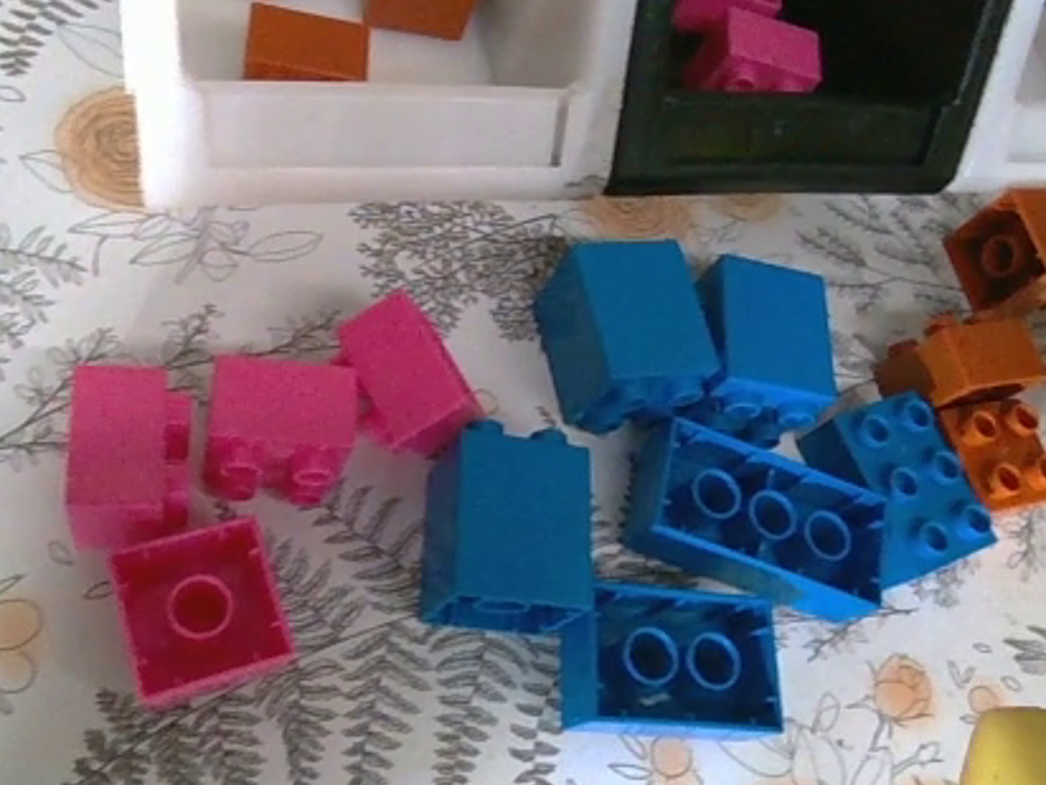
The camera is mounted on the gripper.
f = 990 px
(1) With scissors working up from the picture's bottom, which of the magenta brick at pixel x=206, y=628 or the blue lego at pixel x=625, y=336 do they reach first?
Solution: the magenta brick
(2) Which side of the magenta brick at pixel x=206, y=628, right or left from the camera's view, can a gripper come in from sideways with no risk of bumping the blue lego at pixel x=625, y=336?
Solution: left
(3) Which one, the magenta brick at pixel x=206, y=628 or the blue lego at pixel x=625, y=336, is not the rightmost of the two?
Solution: the magenta brick
